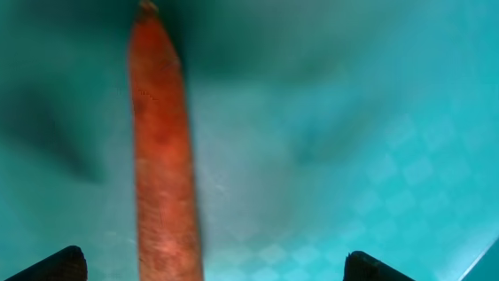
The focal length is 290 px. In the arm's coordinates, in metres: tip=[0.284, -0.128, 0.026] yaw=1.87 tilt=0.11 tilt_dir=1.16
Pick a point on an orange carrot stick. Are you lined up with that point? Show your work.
Orange carrot stick: at (171, 273)
Where the gripper would land: (208, 202)
Offset right in the picture ≈ -0.015 m
Offset up in the picture ≈ -0.016 m
Picture right, in the arm's axes = (cos(yaw), sin(yaw)) = (cos(1.87), sin(1.87)) = (-0.295, 0.956)
Picture up, in the arm's axes = (-sin(yaw), cos(yaw)) = (-0.956, -0.295)
Move = offset right · picture right + offset up · picture up = -0.015 · (-0.295, 0.956) + (-0.016) · (-0.956, -0.295) = (0.020, -0.010) m
New position = tip + move = (0.284, -0.128) + (0.020, -0.010) = (0.304, -0.138) m
Distance to move = √(0.020² + (-0.010)²) = 0.022 m
Lined up (within 0.02 m)? 0.022 ≥ 0.02, so no
